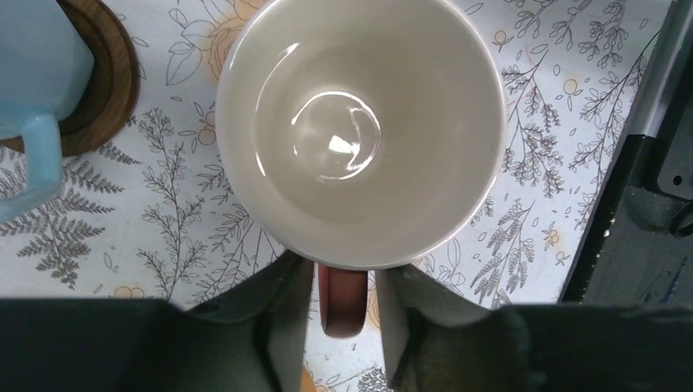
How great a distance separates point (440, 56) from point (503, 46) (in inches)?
5.12

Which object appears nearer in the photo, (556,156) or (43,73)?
(43,73)

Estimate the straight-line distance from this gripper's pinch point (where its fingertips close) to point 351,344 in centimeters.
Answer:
10.5

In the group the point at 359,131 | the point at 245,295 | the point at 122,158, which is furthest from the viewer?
the point at 122,158

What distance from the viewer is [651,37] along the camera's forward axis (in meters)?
0.216

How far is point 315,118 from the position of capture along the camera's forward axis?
5.24 inches

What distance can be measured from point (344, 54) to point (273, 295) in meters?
0.080

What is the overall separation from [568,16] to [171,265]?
278 mm

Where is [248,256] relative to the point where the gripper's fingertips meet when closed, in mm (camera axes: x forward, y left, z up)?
(59, 57, -15)

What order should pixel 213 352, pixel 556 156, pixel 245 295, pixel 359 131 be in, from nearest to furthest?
pixel 213 352 → pixel 245 295 → pixel 359 131 → pixel 556 156

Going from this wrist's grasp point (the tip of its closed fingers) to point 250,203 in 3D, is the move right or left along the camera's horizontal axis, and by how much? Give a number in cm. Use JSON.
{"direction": "left", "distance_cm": 2.5}

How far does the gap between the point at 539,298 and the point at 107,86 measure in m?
0.288

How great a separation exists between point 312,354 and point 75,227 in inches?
6.17

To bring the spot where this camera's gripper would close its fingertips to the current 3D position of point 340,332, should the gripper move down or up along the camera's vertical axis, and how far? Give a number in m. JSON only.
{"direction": "down", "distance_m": 0.030}

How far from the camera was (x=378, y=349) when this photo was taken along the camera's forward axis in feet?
0.747

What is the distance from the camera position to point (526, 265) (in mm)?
230

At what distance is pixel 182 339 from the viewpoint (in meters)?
0.038

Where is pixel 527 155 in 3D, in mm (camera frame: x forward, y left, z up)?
(218, -112, 28)

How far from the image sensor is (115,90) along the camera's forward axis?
18.0 centimetres

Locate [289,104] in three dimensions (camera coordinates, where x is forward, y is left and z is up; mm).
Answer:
(124, 21, 34)

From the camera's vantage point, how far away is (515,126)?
215mm

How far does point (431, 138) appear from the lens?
0.378ft

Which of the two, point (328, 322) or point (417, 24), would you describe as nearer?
point (417, 24)

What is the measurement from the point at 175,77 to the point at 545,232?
0.795 ft

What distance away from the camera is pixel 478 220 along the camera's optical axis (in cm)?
22.1

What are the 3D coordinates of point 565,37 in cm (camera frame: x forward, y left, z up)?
(21.0, -13.1, 9.8)

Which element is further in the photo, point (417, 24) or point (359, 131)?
point (359, 131)
